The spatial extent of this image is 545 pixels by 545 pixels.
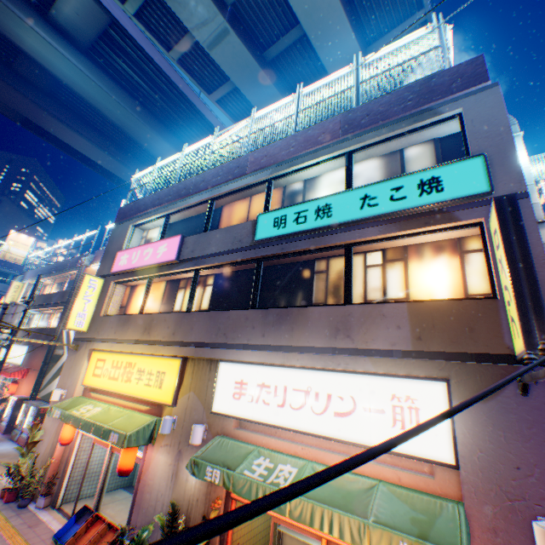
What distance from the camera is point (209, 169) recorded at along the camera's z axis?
11383 mm

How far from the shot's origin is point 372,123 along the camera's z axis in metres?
7.62

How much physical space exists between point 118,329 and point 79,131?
2438 centimetres

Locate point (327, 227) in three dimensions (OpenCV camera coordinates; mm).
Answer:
(1442, -1173, 7152)

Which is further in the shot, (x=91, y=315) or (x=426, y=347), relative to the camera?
(x=91, y=315)

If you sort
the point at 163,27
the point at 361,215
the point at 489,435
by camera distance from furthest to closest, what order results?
the point at 163,27 > the point at 361,215 > the point at 489,435

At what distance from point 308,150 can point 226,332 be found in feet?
20.2

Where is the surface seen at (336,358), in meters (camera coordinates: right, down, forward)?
(1.39, 1.86, 5.88)

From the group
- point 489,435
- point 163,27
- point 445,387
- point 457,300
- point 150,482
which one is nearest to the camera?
point 489,435

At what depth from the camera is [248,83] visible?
1819 centimetres

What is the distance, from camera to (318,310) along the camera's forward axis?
257 inches

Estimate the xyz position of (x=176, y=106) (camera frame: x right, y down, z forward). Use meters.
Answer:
(-8.36, -14.45, 23.77)

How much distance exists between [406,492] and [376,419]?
3.64 ft

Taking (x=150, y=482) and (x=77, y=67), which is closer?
(x=150, y=482)

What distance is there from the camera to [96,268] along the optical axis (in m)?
19.8

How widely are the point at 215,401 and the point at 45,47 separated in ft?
84.9

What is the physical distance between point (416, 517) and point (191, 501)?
5.40 meters

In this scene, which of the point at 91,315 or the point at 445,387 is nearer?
the point at 445,387

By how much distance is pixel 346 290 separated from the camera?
253 inches

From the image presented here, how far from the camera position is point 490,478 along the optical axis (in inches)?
160

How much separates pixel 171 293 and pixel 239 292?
3.50 metres

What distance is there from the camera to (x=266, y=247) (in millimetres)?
8148

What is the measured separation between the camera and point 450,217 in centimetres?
565
